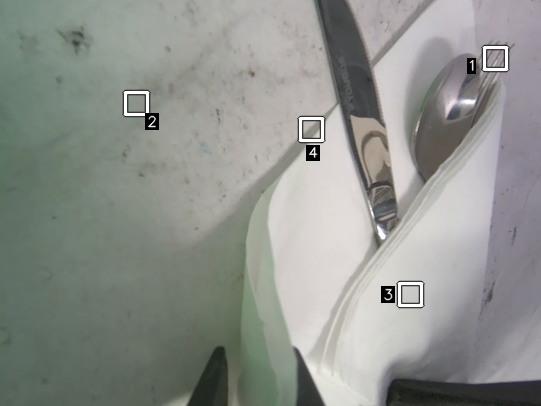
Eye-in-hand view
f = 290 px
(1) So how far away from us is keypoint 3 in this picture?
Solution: Approximately 13.5 cm.
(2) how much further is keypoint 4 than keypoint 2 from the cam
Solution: Approximately 2.7 cm.
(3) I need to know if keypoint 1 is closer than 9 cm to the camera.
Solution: No.
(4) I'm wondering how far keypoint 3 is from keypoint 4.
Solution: Approximately 8.6 cm.
